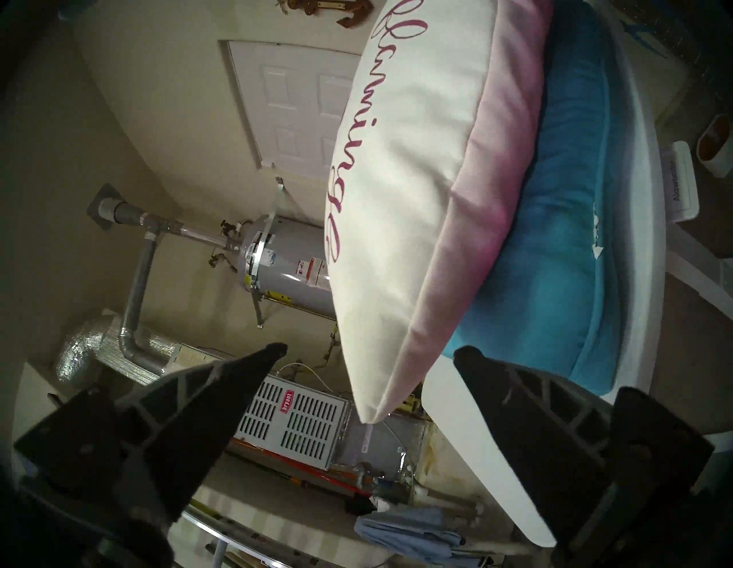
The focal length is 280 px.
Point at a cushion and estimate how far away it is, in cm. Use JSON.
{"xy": [439, 129], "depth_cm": 14.8}
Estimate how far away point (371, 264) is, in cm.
15.4
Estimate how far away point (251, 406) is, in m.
1.38
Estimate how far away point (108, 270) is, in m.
1.95
